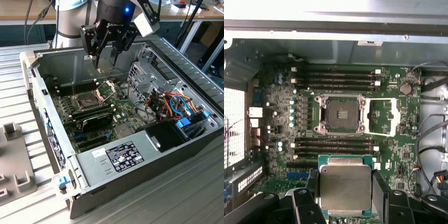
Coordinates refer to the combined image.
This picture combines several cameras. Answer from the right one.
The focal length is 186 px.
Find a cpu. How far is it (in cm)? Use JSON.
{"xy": [344, 186], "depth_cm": 15.1}
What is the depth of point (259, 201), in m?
0.09
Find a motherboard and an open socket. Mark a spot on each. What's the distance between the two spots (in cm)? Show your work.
Motherboard: pixel (397, 156), depth ≈ 34.5 cm
Open socket: pixel (340, 114), depth ≈ 34.1 cm
Difference in the image plane ≈ 13.3 cm
Depth difference = 34.5 - 34.1 = 0.4 cm
Distance = sqrt(difference in the image plane^2 + depth difference^2) = sqrt(13.3^2 + 0.4^2) = 13.3 cm
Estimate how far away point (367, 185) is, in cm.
15.1
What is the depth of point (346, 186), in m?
0.15
